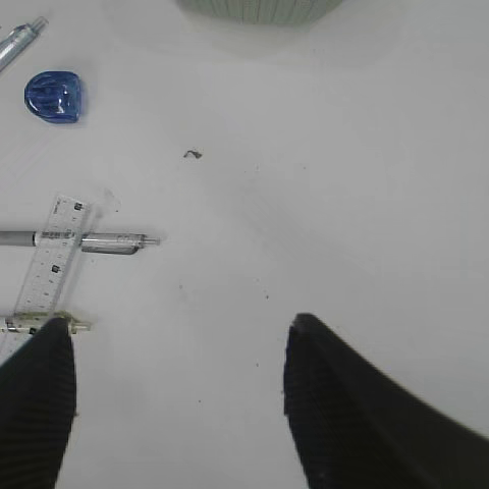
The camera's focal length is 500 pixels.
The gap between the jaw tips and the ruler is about 274 mm.
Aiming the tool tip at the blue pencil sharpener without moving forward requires 87 mm to the left and 7 mm up.
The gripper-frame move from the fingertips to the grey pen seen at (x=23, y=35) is 112 mm to the left, 46 mm up and 319 mm forward.
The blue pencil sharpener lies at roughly 376 mm from the camera.
